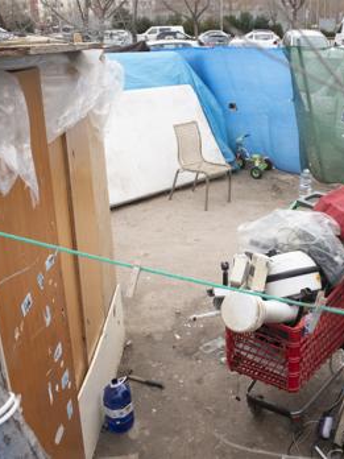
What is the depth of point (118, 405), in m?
2.93
